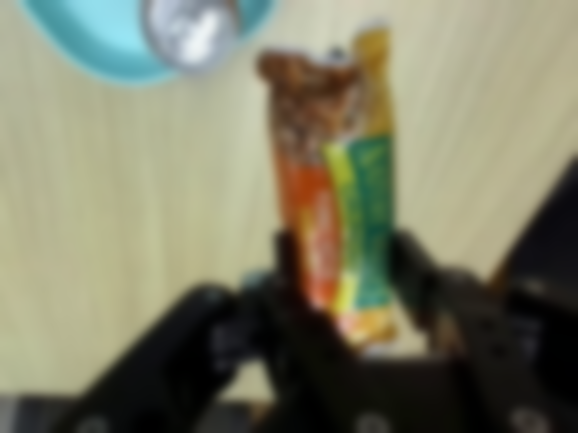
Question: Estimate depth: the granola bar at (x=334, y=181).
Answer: Approximately 5.7 in

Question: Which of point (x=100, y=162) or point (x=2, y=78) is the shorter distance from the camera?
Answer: Point (x=2, y=78)

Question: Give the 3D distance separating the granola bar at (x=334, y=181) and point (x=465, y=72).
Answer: Approximately 12.1 in

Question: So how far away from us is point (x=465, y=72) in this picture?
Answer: Approximately 15.5 in

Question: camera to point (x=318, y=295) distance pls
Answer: Approximately 6.2 in

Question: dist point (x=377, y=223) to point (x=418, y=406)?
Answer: Approximately 3.1 in

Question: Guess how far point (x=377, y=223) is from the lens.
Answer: Approximately 6.1 in

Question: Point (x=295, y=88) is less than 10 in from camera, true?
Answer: Yes

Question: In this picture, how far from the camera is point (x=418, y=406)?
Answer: Approximately 3.3 in

